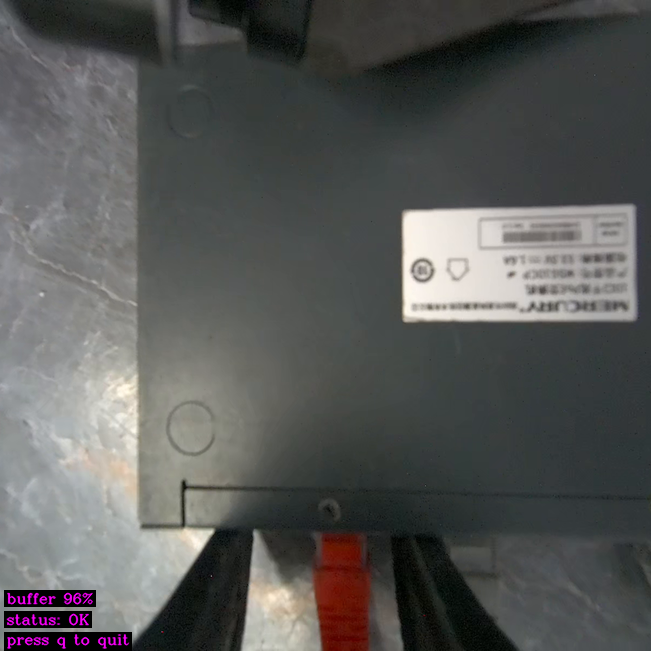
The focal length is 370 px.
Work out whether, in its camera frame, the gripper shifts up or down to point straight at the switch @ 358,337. up
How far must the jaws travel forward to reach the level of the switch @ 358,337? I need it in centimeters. ~0.7cm
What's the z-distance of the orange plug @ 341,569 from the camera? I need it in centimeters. ~8.4cm
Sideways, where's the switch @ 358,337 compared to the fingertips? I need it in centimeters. 0.9cm right
